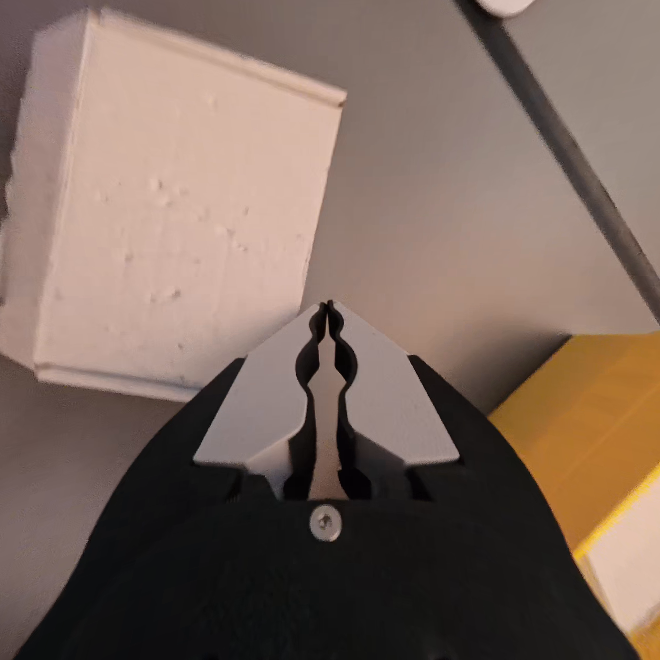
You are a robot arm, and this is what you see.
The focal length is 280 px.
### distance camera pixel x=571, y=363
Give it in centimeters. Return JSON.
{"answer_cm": 20.6}

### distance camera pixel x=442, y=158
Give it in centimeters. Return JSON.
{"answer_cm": 20.0}

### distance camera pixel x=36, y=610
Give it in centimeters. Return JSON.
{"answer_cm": 17.1}

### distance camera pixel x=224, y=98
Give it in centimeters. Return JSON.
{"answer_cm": 12.0}

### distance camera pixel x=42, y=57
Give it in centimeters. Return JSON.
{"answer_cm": 12.2}

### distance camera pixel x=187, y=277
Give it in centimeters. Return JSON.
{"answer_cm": 12.4}

